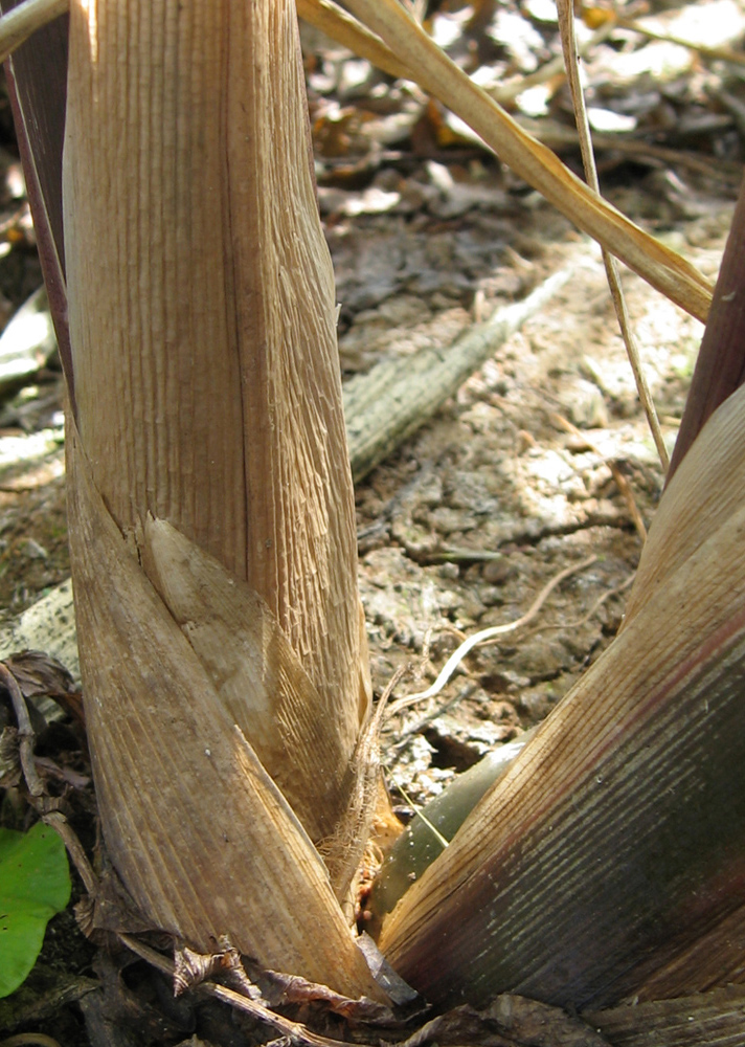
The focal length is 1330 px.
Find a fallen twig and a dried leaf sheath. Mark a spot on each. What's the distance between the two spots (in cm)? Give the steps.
Fallen twig: pixel (487, 638), depth ≈ 28.7 cm
Dried leaf sheath: pixel (188, 775), depth ≈ 20.1 cm
Difference in the image plane ≈ 5.4 cm
Depth difference = 28.7 - 20.1 = 8.6 cm
Total distance = sqrt(difference in the image plane^2 + depth difference^2) = sqrt(5.4^2 + 8.6^2) = 10.2 cm
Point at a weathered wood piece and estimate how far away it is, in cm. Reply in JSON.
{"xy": [424, 382], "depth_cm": 34.0}
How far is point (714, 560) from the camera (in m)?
0.193
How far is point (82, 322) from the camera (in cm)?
20.2
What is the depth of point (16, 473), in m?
0.325
